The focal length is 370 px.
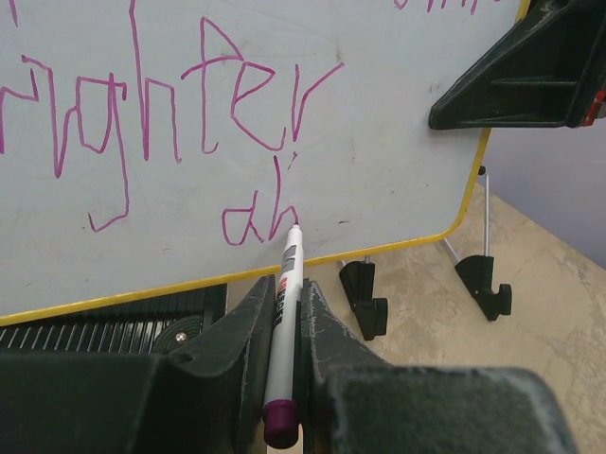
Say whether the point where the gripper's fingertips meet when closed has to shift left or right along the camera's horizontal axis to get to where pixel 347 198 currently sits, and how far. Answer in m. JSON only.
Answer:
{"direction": "right", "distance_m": 0.030}

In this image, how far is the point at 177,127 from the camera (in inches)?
6.29

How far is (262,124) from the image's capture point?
172 millimetres

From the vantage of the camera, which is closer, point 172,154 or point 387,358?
point 172,154

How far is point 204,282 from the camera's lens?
0.672 feet

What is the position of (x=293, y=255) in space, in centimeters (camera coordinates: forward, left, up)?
(16.3, 0.7, -1.1)

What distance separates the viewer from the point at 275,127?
17.5cm

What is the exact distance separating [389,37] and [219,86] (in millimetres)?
84

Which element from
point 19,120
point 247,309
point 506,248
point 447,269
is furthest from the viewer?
point 506,248

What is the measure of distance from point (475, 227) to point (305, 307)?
43.4 cm

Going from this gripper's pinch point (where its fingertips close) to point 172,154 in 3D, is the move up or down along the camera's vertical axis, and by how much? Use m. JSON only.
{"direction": "up", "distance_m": 0.058}

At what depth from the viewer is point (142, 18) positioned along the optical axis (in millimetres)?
136

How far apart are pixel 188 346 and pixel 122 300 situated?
13.6cm

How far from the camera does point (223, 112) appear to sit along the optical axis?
0.16 meters

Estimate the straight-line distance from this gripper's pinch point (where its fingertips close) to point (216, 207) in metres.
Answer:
0.06

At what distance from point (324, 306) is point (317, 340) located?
0.086 ft

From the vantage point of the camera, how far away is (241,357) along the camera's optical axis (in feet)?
0.24

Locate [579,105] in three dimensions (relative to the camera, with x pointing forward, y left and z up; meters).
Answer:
(0.201, -0.149, 0.069)

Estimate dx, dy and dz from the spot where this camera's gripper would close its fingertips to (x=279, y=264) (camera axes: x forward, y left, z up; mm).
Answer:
(69, 9, 4)

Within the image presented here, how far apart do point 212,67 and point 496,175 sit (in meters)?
0.56

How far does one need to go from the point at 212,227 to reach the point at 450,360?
0.821ft

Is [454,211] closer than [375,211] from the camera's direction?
No

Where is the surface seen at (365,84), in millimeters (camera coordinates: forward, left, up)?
(181, -28, 72)

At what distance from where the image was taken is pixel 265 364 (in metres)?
0.10

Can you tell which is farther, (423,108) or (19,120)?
(423,108)

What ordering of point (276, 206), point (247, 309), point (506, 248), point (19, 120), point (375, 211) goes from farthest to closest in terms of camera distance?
point (506, 248) → point (375, 211) → point (276, 206) → point (19, 120) → point (247, 309)

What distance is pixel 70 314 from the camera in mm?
197
